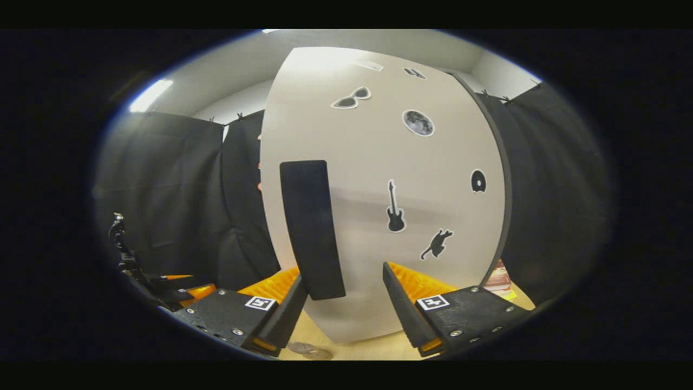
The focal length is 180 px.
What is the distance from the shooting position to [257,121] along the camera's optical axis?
0.768 metres

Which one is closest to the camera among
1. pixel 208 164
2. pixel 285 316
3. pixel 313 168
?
pixel 285 316

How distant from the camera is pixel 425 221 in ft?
0.526

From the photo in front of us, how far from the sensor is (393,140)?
151 millimetres

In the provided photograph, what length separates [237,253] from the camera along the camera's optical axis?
2.436 feet

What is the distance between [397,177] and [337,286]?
0.387ft

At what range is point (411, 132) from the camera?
0.154m

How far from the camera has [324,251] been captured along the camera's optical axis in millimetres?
110

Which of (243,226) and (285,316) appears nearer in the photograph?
(285,316)

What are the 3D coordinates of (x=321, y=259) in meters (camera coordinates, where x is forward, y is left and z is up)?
(0.111, 0.018, -0.046)

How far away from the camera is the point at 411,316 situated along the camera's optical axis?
2.41 inches

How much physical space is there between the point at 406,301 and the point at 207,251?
1.079 m

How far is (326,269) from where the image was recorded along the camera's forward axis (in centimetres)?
11.3

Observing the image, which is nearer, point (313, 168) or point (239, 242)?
point (313, 168)

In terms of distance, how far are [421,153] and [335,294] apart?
16.6cm

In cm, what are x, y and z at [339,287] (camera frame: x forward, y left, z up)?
(11.7, 0.6, -7.7)

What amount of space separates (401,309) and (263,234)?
853 millimetres

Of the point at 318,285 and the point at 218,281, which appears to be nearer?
the point at 318,285

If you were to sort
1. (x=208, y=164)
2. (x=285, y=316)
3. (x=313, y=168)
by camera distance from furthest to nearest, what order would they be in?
1. (x=208, y=164)
2. (x=313, y=168)
3. (x=285, y=316)

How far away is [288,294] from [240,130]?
0.996 meters

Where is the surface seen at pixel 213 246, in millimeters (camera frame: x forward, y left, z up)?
(713, 744, -294)

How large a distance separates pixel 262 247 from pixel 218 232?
0.271 meters

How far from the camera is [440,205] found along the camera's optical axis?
0.162 m
